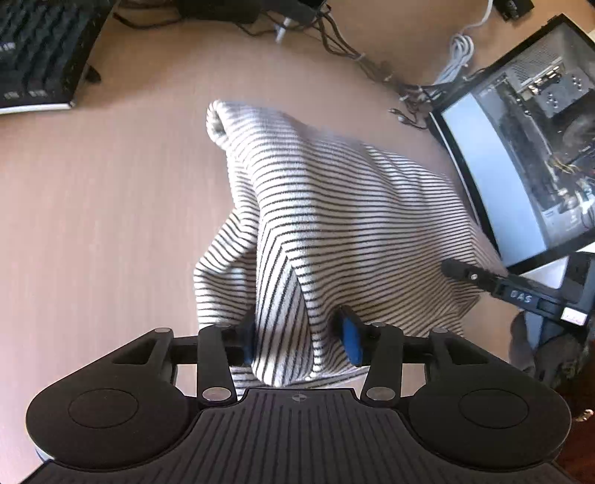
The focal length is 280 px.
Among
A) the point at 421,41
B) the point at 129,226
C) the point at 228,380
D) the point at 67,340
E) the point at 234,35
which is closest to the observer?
the point at 228,380

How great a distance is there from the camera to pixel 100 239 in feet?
0.47

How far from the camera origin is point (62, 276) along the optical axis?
12.1 centimetres

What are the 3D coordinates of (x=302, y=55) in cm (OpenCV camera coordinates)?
(1.1, -29.0, 34.8)

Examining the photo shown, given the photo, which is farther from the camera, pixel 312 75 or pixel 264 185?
pixel 312 75

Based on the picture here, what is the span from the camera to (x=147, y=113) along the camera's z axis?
0.618 feet

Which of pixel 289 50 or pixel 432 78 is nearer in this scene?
pixel 289 50

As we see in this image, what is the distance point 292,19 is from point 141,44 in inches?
6.46

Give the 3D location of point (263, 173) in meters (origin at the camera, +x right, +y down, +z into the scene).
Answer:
(-0.015, -0.036, 0.129)

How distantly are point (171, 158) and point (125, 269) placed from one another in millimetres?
91

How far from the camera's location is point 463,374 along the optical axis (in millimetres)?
63

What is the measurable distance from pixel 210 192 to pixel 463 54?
568 millimetres

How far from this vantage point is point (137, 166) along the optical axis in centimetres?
17.1

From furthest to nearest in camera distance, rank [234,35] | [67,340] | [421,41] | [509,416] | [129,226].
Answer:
[421,41]
[234,35]
[129,226]
[67,340]
[509,416]

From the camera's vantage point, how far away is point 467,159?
1.461 feet

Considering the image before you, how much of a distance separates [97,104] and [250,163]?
0.538 feet

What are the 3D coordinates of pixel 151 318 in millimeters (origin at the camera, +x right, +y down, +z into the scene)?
(-82, 39, 144)

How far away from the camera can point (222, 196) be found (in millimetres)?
199

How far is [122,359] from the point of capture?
0.07m

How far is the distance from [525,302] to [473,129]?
15.63 inches

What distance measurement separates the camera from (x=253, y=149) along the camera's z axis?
13.1cm

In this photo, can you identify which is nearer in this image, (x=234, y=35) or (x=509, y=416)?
(x=509, y=416)

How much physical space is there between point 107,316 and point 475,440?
169 mm
